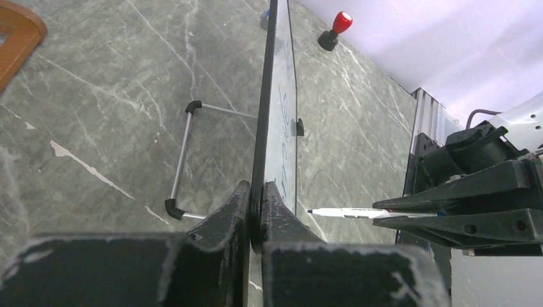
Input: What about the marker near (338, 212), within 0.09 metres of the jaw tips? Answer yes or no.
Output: No
